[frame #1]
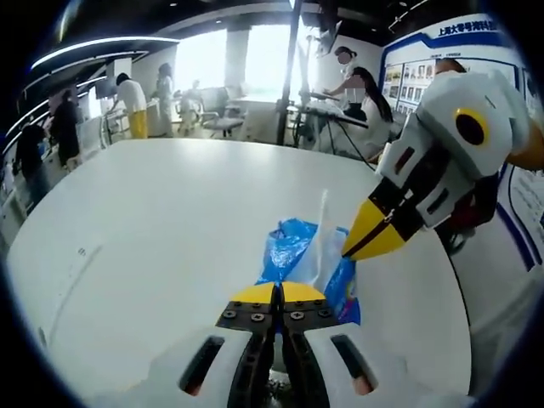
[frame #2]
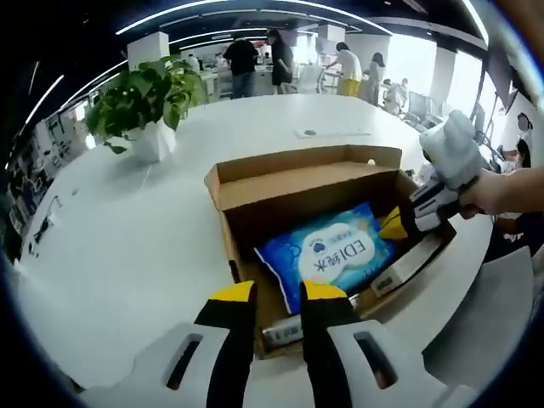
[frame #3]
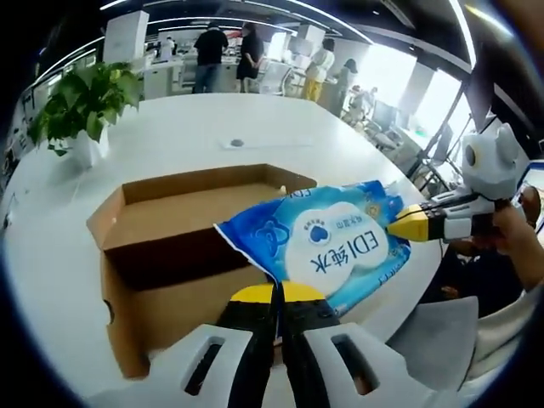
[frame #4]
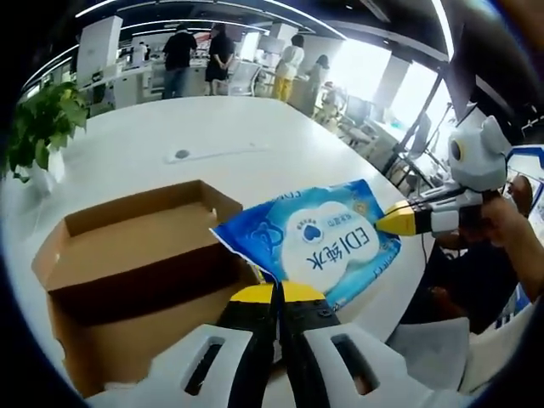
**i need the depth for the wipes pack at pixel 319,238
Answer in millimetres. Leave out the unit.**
146

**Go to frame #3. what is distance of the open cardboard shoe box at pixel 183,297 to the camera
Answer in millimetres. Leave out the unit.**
202

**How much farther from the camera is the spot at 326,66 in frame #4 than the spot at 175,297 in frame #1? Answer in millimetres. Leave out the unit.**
2958

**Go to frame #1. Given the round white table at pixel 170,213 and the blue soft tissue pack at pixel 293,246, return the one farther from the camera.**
round white table

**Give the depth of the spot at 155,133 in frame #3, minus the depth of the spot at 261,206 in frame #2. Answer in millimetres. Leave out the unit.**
246

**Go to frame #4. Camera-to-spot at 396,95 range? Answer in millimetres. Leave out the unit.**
3075

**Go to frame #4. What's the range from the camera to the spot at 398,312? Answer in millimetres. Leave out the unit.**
255

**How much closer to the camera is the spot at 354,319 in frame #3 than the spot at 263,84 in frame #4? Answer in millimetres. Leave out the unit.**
3070

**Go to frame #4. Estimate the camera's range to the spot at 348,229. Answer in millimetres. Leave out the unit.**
161

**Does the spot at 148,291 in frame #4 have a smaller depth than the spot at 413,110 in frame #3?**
Yep

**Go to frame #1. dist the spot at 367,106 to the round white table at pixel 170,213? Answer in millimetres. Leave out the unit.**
1569

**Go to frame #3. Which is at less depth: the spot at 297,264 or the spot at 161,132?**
spot at 297,264

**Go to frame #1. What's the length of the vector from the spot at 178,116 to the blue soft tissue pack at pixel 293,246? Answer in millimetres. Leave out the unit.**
4280

